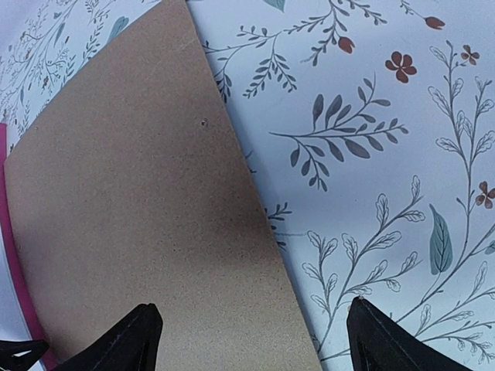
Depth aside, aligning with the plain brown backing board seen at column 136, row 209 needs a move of 74 mm to the left and 5 mm up.
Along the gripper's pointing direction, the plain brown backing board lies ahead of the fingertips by 76 mm.
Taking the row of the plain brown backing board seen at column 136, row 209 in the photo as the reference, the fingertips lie below it.
